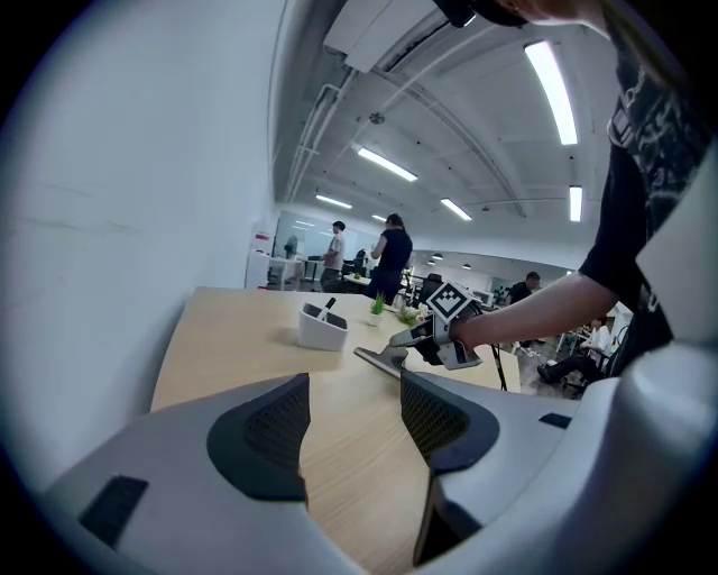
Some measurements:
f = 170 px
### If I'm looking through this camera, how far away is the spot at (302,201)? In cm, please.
around 504.5 cm

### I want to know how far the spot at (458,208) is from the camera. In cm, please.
around 346.8 cm

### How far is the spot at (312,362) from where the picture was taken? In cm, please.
around 34.0 cm

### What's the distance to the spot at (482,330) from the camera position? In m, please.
around 0.264 m

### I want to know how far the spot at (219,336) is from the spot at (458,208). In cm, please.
around 462.7 cm

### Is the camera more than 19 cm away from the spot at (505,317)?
yes

